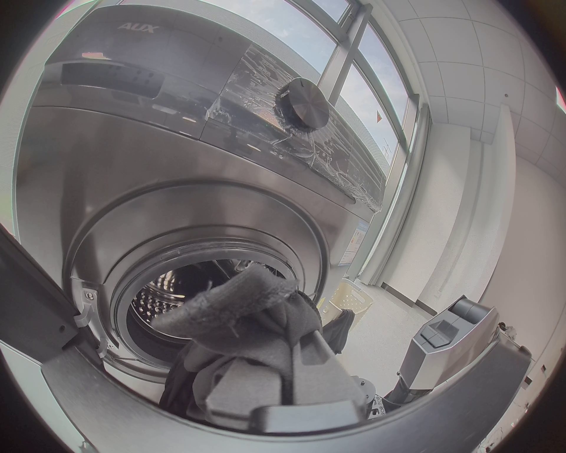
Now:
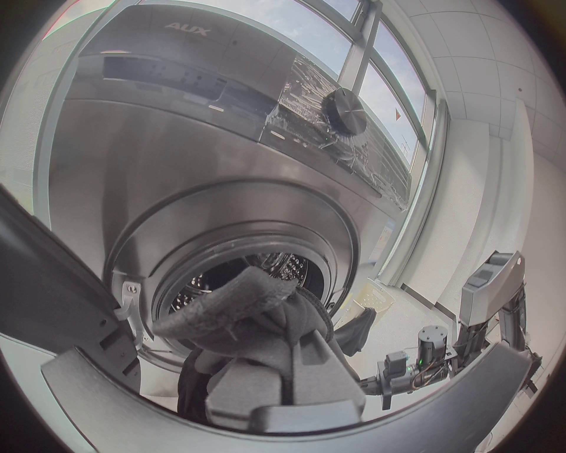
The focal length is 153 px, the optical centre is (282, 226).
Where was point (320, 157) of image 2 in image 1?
[274, 154]
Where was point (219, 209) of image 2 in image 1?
[164, 212]
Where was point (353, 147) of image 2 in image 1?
[313, 144]
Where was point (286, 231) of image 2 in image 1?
[241, 235]
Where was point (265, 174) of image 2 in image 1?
[209, 174]
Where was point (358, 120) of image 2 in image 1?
[318, 113]
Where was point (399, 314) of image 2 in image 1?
[380, 313]
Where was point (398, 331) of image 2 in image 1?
[380, 330]
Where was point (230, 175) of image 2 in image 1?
[170, 176]
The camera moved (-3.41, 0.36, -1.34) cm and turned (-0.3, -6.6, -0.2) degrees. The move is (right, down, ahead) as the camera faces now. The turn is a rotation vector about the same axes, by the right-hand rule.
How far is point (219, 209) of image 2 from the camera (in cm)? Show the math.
Same point in image 1: (164, 212)
Lens distortion: too large to triangulate
Depth by eye ≈ 14.8 cm
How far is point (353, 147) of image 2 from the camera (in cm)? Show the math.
Same point in image 1: (313, 144)
Lens distortion: too large to triangulate
Depth by eye ≈ 16.9 cm
